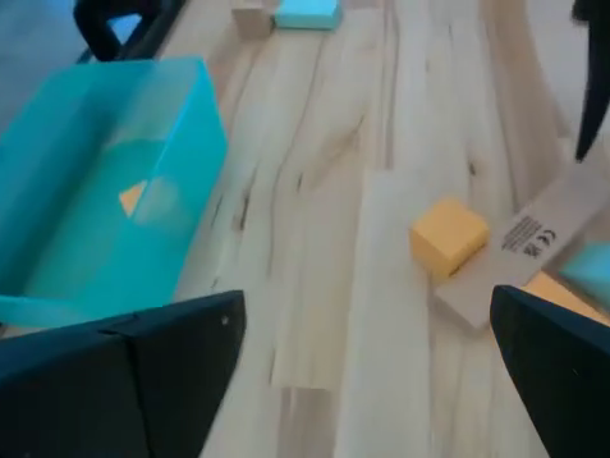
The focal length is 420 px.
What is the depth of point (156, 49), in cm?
42.4
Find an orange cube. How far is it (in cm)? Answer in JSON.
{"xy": [448, 236], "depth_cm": 22.0}
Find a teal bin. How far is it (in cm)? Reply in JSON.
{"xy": [72, 192], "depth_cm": 31.3}
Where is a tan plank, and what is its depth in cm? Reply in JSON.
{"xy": [542, 237], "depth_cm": 24.0}
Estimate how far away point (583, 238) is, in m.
0.24
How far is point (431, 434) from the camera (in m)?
0.20
